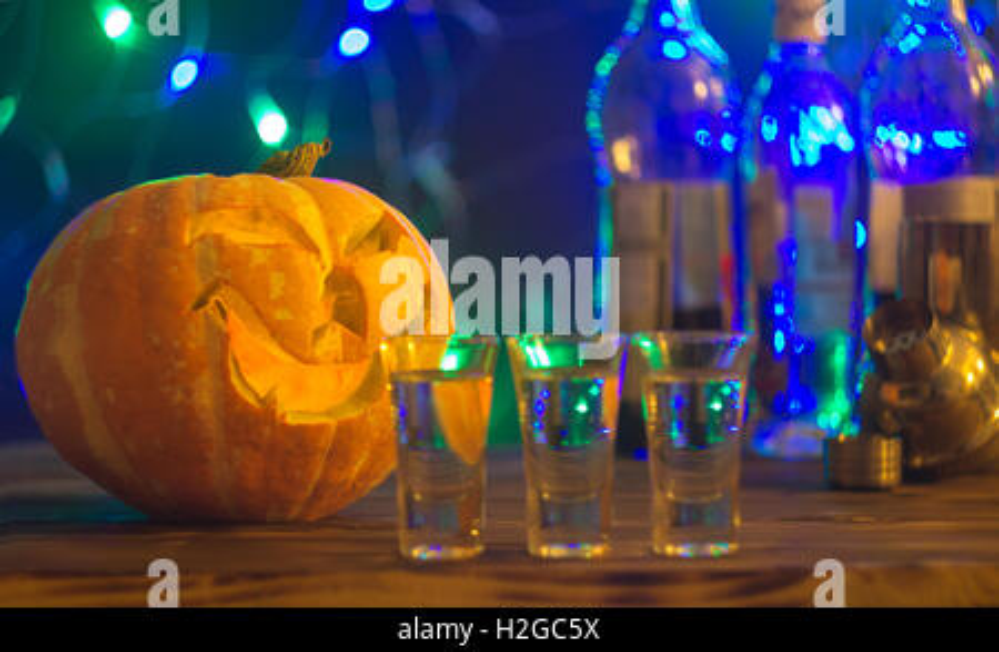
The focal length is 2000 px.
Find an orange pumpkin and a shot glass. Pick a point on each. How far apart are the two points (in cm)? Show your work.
Orange pumpkin: pixel (218, 347), depth ≈ 97.3 cm
Shot glass: pixel (567, 440), depth ≈ 88.5 cm
Gap in the image plane ≈ 17.1 cm
Depth gap = 97.3 - 88.5 = 8.8 cm
Straight-line distance = √(gap in the image plane² + depth gap²) = √(17.1² + 8.8²) = 19.2 cm
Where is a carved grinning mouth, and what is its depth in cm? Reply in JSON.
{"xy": [287, 369], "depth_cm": 98.5}
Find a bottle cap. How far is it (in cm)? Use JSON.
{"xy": [862, 462], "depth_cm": 112.2}
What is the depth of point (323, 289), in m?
0.995
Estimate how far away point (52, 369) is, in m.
0.999
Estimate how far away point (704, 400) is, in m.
0.888
